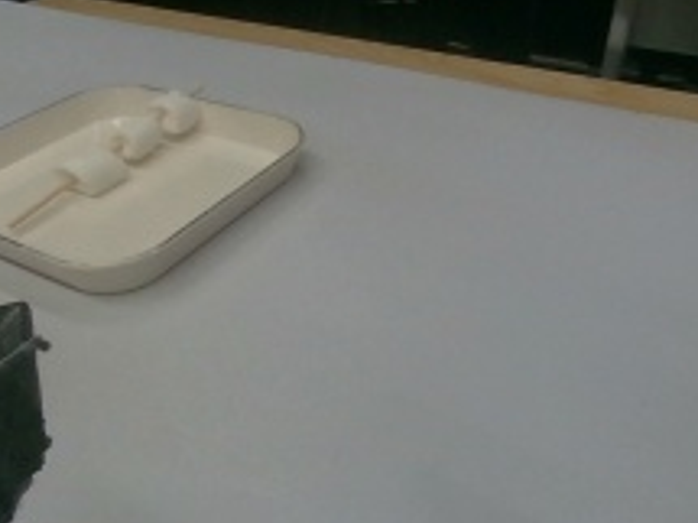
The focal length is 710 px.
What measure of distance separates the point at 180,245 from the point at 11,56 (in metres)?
0.320

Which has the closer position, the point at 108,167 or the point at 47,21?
the point at 108,167

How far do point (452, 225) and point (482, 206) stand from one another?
23 mm

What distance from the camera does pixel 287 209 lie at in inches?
12.98

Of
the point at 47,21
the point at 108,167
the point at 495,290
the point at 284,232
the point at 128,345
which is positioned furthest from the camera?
the point at 47,21

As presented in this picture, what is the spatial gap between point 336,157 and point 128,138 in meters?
0.109

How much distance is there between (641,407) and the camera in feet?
0.753

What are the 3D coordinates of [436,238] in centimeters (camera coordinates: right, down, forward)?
(3.8, -0.9, 30.9)

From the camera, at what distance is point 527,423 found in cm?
22.3

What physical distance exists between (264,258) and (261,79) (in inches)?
8.03

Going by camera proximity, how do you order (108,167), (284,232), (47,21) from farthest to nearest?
(47,21) > (108,167) > (284,232)

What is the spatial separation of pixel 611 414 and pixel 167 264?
17.4 centimetres

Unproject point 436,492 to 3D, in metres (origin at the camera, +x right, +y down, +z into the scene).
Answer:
(0.025, 0.067, 0.202)

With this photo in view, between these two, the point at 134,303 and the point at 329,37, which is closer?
the point at 134,303

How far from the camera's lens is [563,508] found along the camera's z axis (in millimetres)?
198

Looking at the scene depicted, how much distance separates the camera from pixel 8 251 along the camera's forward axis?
284 millimetres

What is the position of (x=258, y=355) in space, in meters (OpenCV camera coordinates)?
(-0.033, 0.034, 0.248)

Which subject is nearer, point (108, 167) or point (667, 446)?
point (667, 446)

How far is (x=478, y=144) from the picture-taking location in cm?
38.3

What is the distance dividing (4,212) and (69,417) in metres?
0.144

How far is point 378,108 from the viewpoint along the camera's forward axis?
16.60 inches

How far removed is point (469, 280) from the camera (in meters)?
0.285

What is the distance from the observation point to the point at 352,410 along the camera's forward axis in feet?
0.747
